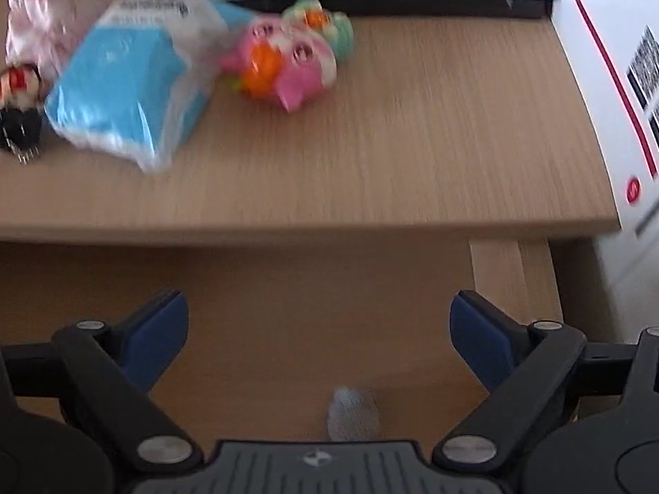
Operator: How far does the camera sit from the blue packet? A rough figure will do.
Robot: ~22 cm
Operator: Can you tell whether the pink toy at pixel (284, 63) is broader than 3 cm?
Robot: yes
